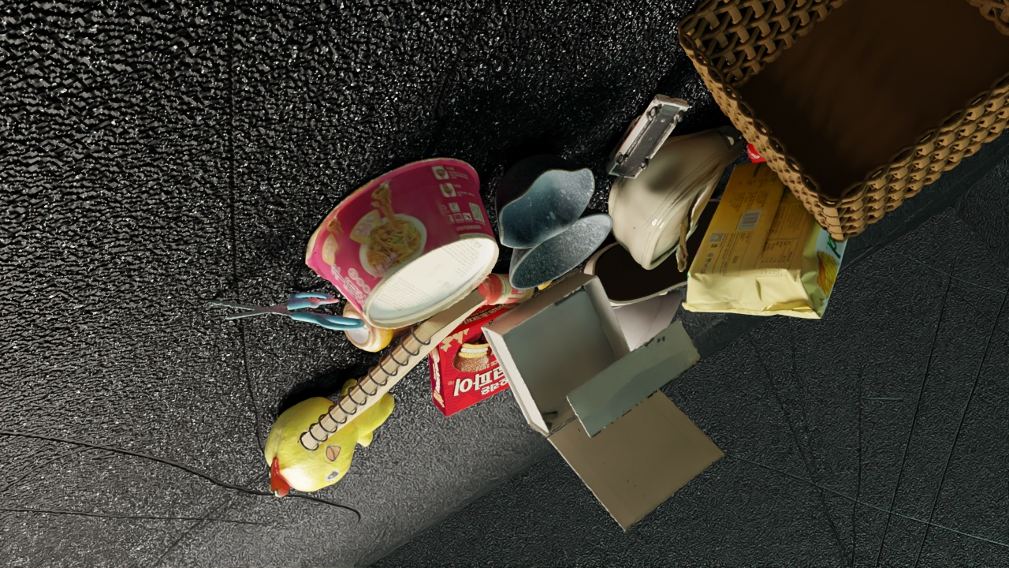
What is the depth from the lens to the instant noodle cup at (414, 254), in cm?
66.9
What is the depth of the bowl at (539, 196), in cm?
71.5
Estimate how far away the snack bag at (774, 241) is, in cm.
85.2
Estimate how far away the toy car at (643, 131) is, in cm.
76.5
